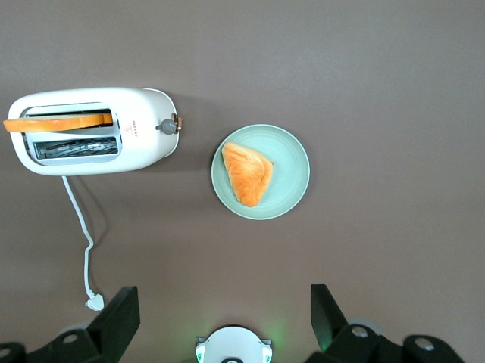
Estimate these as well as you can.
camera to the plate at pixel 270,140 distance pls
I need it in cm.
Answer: 59.3 cm
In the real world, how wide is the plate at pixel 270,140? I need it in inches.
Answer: 7.9 in
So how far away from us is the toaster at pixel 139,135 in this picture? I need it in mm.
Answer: 439 mm
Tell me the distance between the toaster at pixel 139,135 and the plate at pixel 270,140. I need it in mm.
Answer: 261 mm
